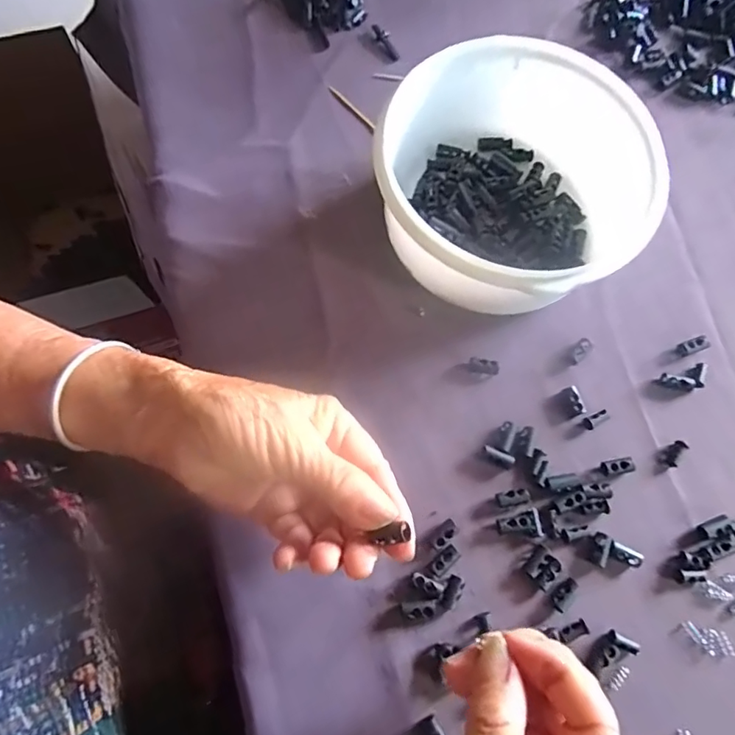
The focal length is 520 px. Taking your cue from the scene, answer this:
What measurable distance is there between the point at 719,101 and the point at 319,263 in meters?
0.334

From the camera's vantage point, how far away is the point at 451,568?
0.951ft

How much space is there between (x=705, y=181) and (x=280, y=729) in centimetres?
44.0

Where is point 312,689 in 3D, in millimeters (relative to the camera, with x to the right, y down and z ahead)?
(-29, 168, 272)

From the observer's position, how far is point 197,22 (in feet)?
1.315

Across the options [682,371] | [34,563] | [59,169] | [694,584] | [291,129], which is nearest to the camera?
[34,563]

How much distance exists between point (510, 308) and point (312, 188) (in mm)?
161

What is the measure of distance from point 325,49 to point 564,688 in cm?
43.1

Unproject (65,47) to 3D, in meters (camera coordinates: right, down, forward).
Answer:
(-0.383, -0.406, 0.656)

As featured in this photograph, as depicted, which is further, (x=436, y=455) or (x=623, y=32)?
(x=623, y=32)

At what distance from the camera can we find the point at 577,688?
0.643 feet

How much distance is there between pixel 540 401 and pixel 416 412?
78mm

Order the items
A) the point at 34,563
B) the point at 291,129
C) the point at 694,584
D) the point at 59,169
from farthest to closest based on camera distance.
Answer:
the point at 59,169 → the point at 291,129 → the point at 694,584 → the point at 34,563

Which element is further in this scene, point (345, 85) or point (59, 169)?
point (59, 169)

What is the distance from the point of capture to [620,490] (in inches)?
12.08

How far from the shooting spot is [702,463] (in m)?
0.314

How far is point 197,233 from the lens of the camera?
0.343m

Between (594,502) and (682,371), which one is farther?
(682,371)

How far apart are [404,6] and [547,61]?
0.164 metres

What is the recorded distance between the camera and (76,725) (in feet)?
0.850

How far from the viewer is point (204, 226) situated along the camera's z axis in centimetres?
34.4

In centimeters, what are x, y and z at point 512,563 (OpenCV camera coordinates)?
(8.3, 11.2, 29.5)

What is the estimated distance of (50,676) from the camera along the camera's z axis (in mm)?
258
